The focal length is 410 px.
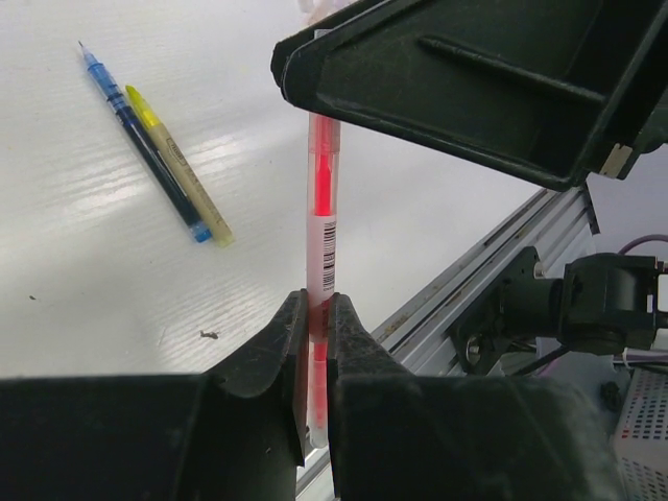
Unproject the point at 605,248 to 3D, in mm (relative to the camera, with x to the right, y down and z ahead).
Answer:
(434, -12, 652)

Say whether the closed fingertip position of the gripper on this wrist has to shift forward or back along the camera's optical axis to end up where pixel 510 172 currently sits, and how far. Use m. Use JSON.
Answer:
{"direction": "back", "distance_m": 0.040}

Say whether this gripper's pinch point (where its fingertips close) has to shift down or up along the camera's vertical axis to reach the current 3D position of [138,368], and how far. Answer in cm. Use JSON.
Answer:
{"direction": "down", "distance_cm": 4.6}

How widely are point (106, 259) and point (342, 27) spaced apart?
0.18 m

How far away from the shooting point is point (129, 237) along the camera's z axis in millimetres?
225

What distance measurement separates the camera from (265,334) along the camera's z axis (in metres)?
0.10

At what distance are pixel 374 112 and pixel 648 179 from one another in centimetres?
64.3

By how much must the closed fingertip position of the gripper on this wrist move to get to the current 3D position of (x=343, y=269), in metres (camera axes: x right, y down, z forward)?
(0.011, -0.006, 0.172)

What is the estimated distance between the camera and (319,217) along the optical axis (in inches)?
5.10

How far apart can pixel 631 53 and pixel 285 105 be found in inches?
9.36

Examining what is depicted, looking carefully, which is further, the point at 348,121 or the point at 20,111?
the point at 20,111

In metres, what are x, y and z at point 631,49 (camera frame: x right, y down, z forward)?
(0.070, -0.049, 0.096)

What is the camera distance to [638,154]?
0.369 ft

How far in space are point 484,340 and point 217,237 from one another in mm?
303

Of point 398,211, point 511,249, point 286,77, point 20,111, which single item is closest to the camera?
point 286,77

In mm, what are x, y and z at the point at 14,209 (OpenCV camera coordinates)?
(-155, -23, 194)

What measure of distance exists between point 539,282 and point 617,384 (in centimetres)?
37.1

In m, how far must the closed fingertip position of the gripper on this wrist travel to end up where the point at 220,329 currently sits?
0.13

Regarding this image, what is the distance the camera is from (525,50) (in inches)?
4.10

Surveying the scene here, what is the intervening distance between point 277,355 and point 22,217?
0.592 ft

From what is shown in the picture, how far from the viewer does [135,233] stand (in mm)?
228

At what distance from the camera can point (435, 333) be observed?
1.281 feet

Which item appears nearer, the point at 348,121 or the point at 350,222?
the point at 348,121

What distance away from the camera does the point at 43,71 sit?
8.10 inches

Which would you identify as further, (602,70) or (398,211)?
(398,211)

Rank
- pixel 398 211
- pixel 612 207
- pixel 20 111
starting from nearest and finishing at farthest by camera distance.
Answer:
1. pixel 20 111
2. pixel 398 211
3. pixel 612 207

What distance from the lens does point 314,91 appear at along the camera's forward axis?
0.324 feet
